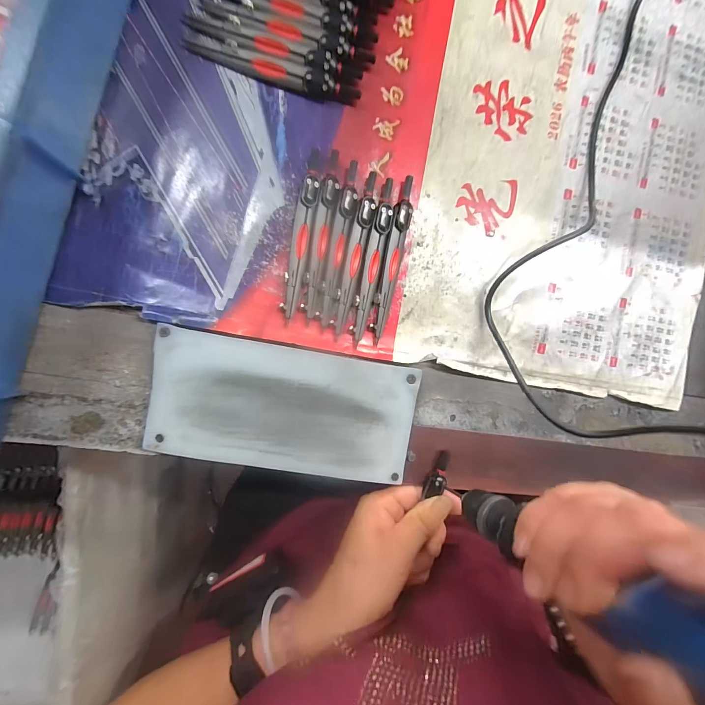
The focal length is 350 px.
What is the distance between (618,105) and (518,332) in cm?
22.0

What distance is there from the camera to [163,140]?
0.256 m

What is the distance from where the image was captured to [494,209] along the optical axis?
0.963 feet

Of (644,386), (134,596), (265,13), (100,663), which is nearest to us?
(265,13)

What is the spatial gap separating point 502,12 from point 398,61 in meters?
0.101

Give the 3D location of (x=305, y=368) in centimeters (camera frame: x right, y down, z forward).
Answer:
(-3.6, 1.3, 27.0)

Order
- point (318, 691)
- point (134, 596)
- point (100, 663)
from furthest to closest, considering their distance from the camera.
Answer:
point (134, 596)
point (100, 663)
point (318, 691)

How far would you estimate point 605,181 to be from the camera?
30.7 cm

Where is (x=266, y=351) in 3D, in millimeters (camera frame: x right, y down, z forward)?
(-66, -1, 265)

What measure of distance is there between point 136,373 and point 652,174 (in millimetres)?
467

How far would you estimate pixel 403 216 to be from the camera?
272 mm

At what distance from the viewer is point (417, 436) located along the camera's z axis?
0.289m

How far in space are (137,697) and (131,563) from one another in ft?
1.223

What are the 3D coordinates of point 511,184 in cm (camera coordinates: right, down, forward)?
(13.4, -14.2, 29.5)

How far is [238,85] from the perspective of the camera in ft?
0.861

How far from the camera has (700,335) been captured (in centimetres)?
32.6

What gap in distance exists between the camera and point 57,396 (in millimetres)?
249

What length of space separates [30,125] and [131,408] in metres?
0.177

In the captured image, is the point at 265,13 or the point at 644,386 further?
the point at 644,386

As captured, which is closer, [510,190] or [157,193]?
[157,193]

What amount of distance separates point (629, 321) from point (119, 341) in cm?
42.4

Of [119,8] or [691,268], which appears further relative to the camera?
[691,268]

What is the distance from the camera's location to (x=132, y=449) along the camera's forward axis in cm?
26.0
